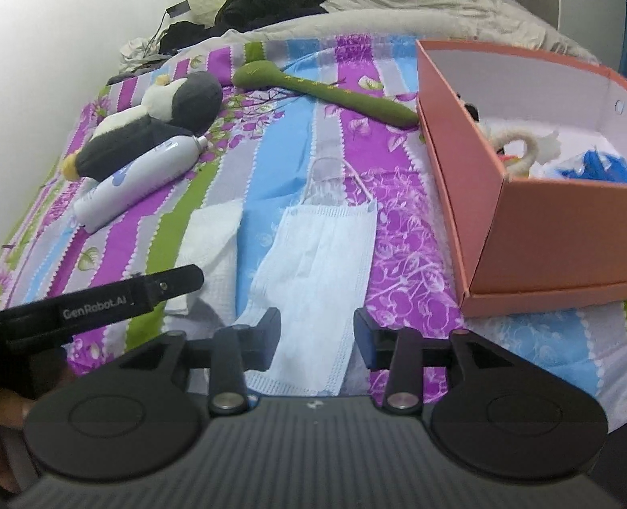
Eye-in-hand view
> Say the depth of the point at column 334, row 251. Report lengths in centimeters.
25.7 cm from the camera.
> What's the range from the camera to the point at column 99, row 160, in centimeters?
Estimated at 36.4 cm.
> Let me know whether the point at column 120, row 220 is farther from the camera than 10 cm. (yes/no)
yes
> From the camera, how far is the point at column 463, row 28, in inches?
Maybe 18.9 in.
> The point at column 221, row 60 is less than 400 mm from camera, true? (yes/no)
no
